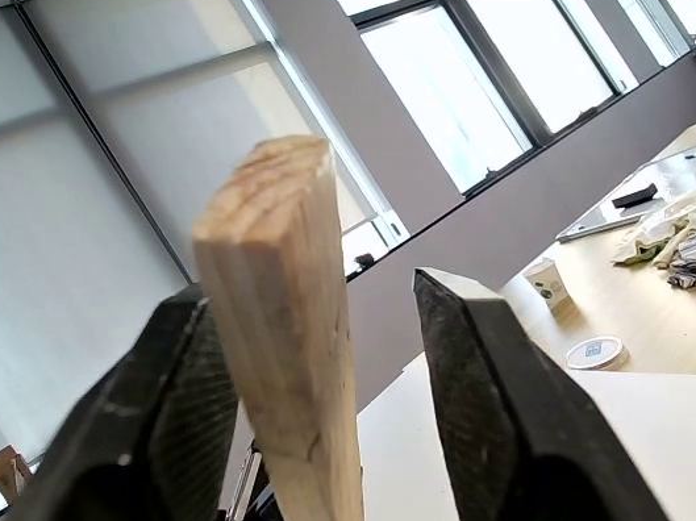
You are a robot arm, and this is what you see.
Could you estimate how far the point at column 665, row 296 is from the camera? Give it in mm.
667 millimeters
i need the depth for the point at column 138, row 344
Give it in mm.
64 millimeters
Measure the point at column 255, row 415 to the point at column 201, row 237, straight line. Give it in mm.
35 millimeters
how far is it the point at column 562, row 309 to the point at column 687, row 290
Give it in mm.
214 millimeters
The point at column 562, row 309 vs the point at column 687, row 290: is the first one nearer the camera? True or false?
false
The point at column 255, row 415 — depth? Give it in mm.
71 millimeters
Estimate, in the real 3D scene, the distance from the point at column 665, row 296 to the point at column 199, row 353. Give it in mm.
803 millimeters
